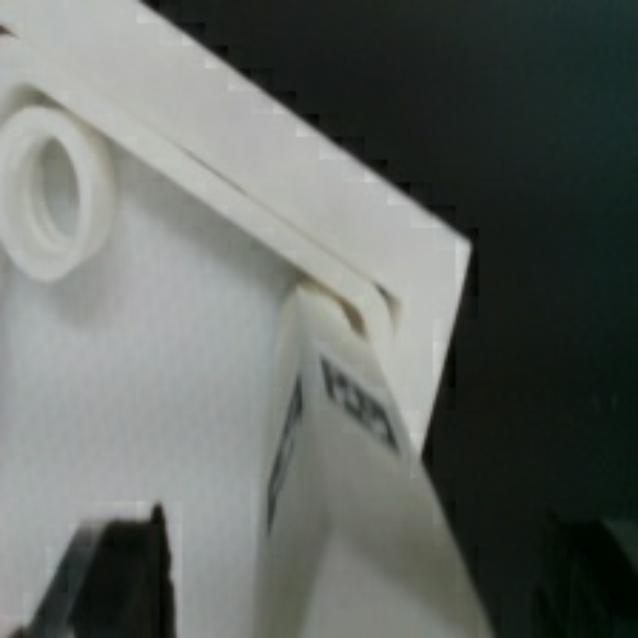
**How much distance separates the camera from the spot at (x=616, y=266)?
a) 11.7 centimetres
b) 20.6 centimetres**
b

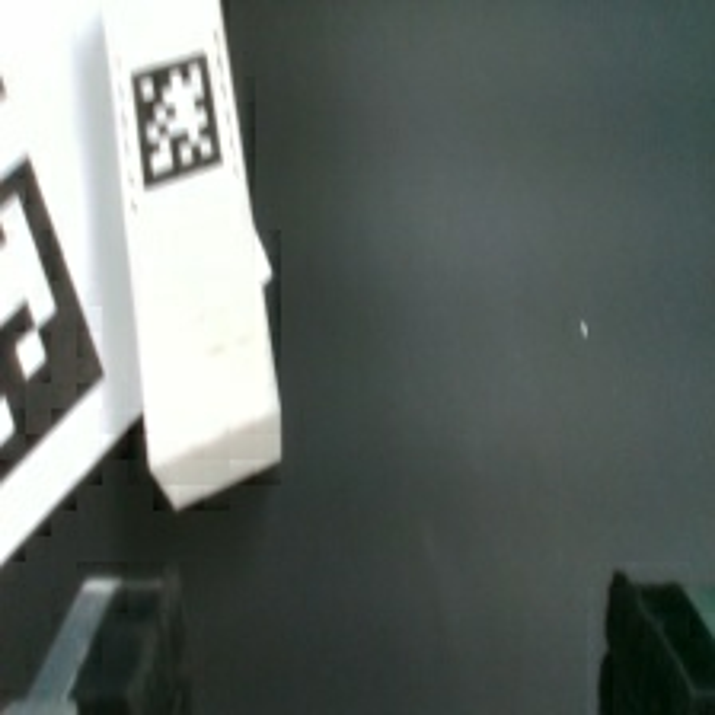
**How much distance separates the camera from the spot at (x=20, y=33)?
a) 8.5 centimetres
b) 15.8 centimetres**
b

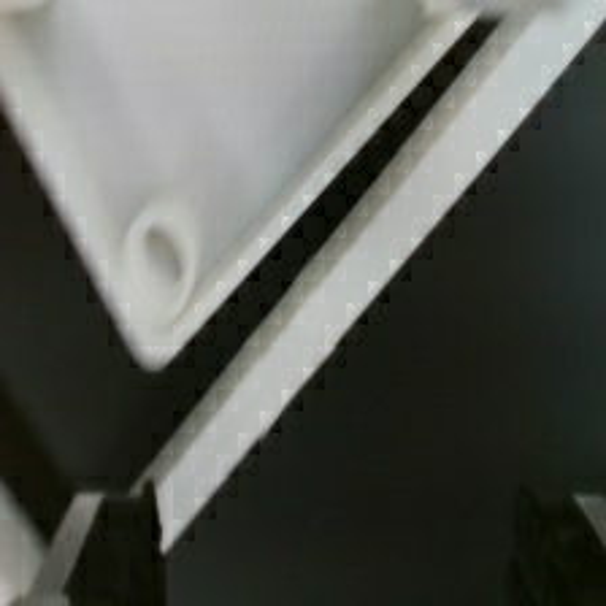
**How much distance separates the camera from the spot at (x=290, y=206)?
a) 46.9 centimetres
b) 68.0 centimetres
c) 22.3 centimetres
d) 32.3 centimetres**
c

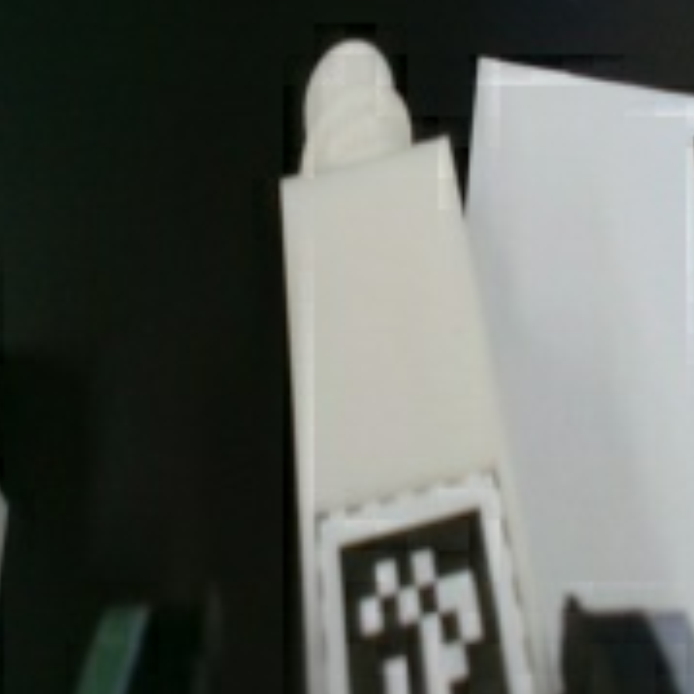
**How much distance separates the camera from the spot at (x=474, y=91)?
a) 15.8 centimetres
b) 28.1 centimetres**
a

